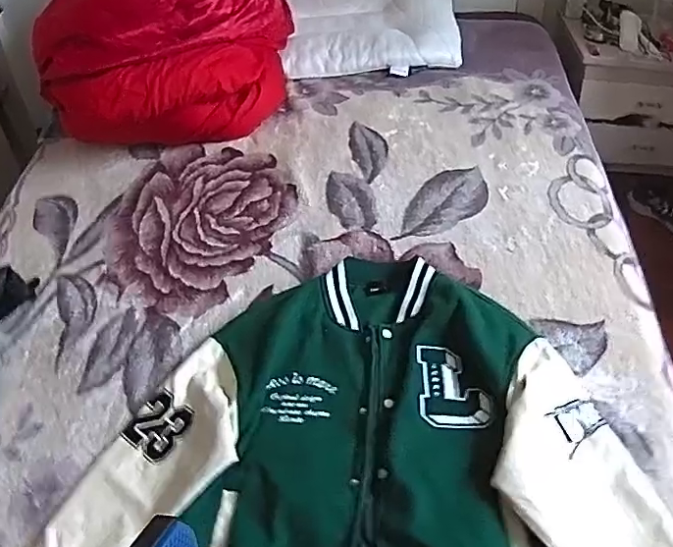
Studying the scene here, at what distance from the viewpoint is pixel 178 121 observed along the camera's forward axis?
4.412ft

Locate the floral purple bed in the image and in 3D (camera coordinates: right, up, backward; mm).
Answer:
(506, 191), at (339, 169, -1184)

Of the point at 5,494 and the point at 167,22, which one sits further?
the point at 167,22

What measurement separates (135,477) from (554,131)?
1.132 meters

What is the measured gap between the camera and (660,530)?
2.189ft

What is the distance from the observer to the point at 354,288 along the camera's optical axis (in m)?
1.039

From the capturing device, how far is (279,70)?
4.870 feet

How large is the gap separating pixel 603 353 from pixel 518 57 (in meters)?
1.008

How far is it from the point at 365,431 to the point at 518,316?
1.077ft

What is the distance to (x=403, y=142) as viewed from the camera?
133.5cm

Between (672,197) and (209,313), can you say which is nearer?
(209,313)

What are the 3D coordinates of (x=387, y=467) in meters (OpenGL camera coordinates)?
(0.064, -0.261, -0.784)

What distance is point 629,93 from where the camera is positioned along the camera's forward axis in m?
1.630

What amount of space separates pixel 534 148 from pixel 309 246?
550 millimetres

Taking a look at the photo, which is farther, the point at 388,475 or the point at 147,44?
the point at 147,44

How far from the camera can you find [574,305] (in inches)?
37.87

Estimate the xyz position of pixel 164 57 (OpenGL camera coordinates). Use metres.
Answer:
(-0.405, 0.491, -1.283)

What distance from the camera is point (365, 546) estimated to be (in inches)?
27.92
